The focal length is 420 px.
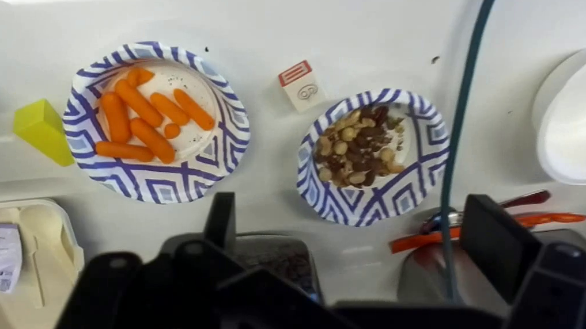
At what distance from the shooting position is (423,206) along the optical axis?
499 millimetres

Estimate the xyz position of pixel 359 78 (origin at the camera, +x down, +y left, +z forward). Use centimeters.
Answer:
(-8.0, -6.2, 39.7)

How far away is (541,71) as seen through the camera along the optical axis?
1.401ft

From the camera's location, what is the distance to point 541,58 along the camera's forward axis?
419mm

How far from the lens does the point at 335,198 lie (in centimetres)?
43.9

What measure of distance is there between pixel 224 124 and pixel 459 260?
0.326 meters

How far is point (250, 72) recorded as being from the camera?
374 millimetres

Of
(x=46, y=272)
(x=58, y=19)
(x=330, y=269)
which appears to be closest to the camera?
(x=58, y=19)

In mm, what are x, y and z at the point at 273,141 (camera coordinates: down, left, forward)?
(-23, 20, 418)

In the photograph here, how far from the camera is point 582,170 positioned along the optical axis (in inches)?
17.57

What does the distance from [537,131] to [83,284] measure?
42.1cm

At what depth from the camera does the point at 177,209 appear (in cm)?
44.1

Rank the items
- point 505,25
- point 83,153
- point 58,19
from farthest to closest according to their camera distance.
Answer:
1. point 505,25
2. point 83,153
3. point 58,19

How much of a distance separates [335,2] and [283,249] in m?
0.230

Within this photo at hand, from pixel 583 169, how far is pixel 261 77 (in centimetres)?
34.0

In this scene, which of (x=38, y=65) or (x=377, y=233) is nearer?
(x=38, y=65)

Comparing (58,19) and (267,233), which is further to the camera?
(267,233)

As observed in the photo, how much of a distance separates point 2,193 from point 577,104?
581 millimetres

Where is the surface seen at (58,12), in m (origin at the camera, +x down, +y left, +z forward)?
(-0.119, 0.183, 0.319)

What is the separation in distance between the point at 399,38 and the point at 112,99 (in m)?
0.255

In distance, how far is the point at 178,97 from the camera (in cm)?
36.6

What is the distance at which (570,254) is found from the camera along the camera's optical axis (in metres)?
0.118

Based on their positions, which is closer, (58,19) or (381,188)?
(58,19)
